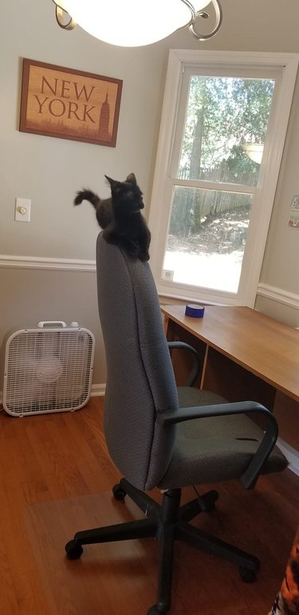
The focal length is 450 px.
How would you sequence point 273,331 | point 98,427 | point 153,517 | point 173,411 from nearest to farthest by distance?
1. point 173,411
2. point 153,517
3. point 273,331
4. point 98,427

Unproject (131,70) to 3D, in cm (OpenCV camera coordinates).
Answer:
(-10, -126, 241)

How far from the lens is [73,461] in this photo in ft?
6.90

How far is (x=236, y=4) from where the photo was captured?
236cm

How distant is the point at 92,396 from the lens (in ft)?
9.08

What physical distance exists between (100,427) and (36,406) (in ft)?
1.22

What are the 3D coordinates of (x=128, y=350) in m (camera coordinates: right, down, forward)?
(-0.06, 0.12, 1.21)

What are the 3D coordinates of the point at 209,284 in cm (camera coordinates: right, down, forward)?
(36, -14, 270)

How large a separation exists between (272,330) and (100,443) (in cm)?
102

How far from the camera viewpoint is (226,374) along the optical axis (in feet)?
6.93

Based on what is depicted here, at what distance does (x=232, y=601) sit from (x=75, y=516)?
0.64m

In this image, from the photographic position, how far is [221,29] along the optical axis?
240cm

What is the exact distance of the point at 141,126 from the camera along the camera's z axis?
2512mm

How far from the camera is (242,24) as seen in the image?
236 centimetres

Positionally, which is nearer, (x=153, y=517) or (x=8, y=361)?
(x=153, y=517)

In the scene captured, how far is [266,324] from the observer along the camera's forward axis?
2.19 metres

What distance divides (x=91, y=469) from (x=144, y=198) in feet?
4.97

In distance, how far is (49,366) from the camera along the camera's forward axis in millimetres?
2430

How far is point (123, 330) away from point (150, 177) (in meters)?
1.64

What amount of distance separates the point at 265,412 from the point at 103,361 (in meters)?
1.59

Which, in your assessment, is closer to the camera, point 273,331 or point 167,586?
point 167,586

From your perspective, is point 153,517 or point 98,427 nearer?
point 153,517

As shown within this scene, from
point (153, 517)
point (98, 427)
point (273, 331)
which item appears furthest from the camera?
point (98, 427)
